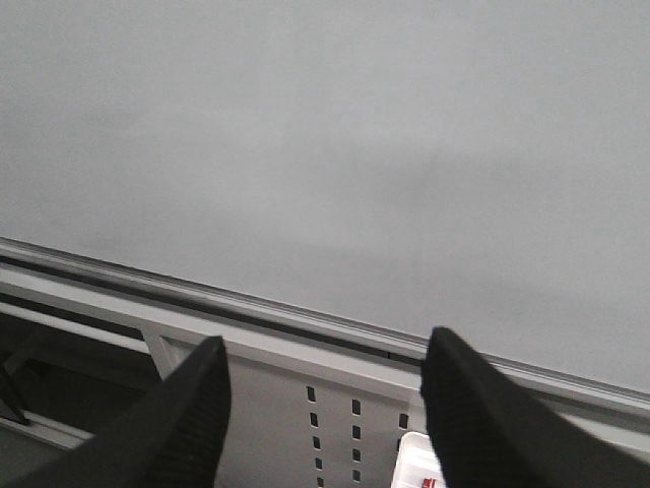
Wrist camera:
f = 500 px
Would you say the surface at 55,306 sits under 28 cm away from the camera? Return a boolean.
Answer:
False
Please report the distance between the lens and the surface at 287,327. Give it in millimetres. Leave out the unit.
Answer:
371
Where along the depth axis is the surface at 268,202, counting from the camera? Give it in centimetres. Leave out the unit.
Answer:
29.0
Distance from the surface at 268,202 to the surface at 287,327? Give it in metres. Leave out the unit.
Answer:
0.120
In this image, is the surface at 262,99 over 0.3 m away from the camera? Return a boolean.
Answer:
False
